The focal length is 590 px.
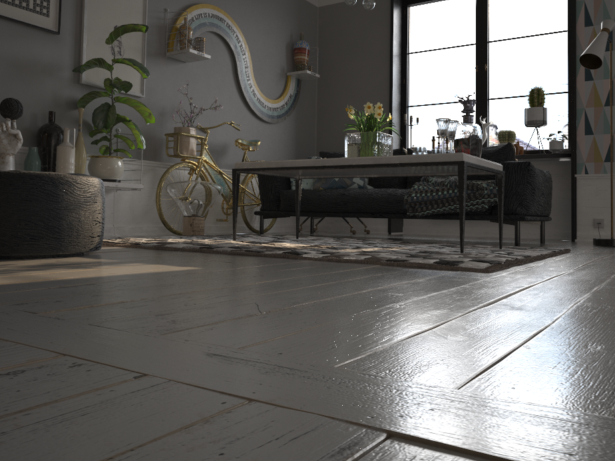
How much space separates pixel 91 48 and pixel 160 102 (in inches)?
29.4

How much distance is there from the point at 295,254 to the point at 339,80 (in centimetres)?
440

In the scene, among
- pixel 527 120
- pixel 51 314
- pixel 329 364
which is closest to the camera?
pixel 329 364

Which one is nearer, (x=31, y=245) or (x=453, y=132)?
(x=31, y=245)

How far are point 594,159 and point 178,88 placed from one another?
3.69 m

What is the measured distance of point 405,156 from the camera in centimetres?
300

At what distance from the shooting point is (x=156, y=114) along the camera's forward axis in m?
4.73

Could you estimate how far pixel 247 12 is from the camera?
222 inches

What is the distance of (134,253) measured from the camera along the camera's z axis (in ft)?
8.96

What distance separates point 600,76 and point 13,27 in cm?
471

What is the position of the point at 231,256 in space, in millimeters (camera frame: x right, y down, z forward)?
(-341, 115, 2650)

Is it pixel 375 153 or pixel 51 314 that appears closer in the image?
pixel 51 314

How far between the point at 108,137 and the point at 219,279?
3016 millimetres

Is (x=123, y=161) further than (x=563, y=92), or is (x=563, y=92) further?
(x=563, y=92)

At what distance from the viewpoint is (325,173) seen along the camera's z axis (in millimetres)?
3776

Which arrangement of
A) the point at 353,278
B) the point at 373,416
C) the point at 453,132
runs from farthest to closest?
the point at 453,132, the point at 353,278, the point at 373,416

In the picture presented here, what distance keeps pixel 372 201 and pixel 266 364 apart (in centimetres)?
377

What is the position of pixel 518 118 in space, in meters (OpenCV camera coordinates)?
(12.78, -6.80, 35.30)

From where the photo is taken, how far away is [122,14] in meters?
4.36

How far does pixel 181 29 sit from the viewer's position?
4756 millimetres

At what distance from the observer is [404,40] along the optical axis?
6.36m

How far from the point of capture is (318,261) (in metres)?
2.45

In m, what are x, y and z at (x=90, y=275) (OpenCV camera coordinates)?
(-0.64, 0.13, 1.76)
